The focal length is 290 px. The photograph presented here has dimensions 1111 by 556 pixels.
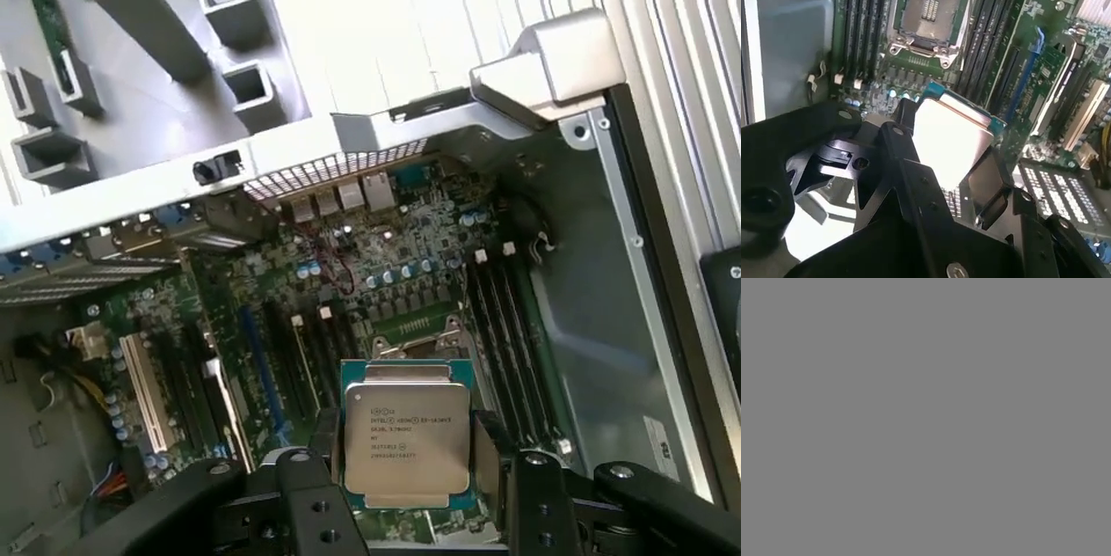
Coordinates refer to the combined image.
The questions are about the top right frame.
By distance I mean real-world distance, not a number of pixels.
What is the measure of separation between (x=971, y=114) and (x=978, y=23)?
18.1 centimetres

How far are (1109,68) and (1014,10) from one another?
0.127m

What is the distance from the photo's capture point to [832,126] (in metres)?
0.100

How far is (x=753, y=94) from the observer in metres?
0.175

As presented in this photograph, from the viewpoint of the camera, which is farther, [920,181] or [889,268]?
[920,181]

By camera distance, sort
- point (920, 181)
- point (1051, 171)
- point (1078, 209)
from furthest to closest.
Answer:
point (1051, 171) > point (1078, 209) > point (920, 181)

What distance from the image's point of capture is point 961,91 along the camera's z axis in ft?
1.039

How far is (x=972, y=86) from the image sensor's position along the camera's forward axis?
1.028 feet

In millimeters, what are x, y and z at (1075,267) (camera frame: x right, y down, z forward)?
(51, 44, 94)

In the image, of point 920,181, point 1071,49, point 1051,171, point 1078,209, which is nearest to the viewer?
point 920,181

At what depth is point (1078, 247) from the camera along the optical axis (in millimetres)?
98

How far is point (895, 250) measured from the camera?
7.0 cm

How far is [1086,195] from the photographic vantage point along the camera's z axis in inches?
13.00

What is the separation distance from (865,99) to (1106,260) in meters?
0.301

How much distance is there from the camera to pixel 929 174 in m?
0.092

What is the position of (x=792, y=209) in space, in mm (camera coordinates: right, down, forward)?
(-29, 15, 63)

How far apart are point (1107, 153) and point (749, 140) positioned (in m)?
0.356

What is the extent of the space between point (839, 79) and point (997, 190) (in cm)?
23.2

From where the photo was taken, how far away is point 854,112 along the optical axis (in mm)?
110

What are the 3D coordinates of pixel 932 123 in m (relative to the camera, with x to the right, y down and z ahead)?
(0.003, -0.007, 0.138)

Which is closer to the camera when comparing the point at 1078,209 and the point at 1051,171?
the point at 1078,209

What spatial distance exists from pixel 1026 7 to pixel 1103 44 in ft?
0.303

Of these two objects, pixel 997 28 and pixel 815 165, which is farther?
pixel 997 28
